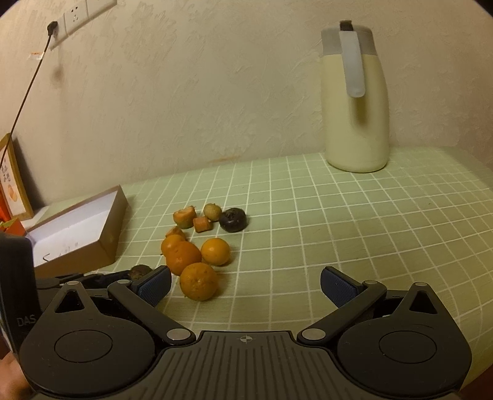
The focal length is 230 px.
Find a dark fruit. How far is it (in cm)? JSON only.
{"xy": [233, 218], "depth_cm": 31.2}
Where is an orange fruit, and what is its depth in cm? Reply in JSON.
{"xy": [199, 282], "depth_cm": 21.5}
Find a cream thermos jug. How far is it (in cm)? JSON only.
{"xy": [355, 79], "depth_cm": 26.1}
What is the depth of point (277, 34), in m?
0.369
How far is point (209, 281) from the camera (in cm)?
22.0
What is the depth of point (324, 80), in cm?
34.5
